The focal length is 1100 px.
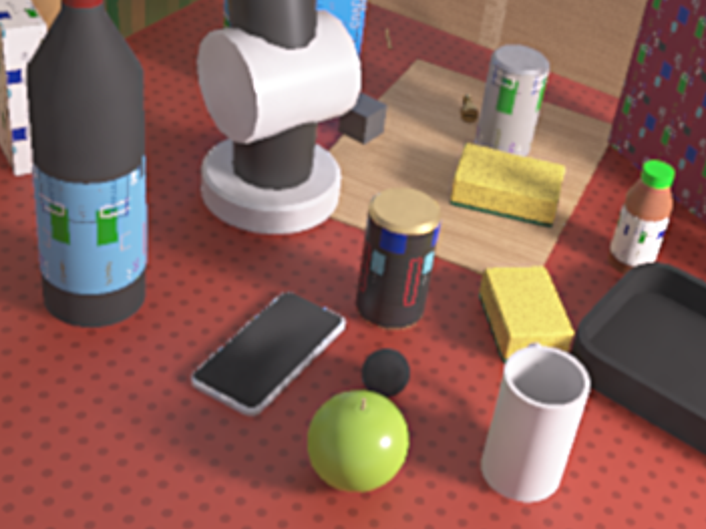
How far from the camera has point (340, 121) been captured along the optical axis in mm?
1268

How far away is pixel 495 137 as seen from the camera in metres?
1.25

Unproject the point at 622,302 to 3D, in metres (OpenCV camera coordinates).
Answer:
(0.269, 0.039, 1.081)

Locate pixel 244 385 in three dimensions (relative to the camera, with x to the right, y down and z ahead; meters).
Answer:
(-0.090, 0.101, 0.952)

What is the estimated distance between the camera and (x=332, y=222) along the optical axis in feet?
3.78

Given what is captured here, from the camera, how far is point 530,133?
4.106 feet

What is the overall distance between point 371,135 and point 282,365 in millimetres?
383

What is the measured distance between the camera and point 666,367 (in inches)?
40.30

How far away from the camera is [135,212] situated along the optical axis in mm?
950

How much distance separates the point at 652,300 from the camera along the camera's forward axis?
1098 mm

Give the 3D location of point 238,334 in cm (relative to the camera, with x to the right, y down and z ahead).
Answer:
(-10.0, 6.2, 99.8)

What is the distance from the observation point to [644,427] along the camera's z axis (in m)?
0.96

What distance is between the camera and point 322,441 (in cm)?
85.1

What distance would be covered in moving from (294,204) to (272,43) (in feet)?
0.55

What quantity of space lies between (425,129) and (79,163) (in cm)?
51.6
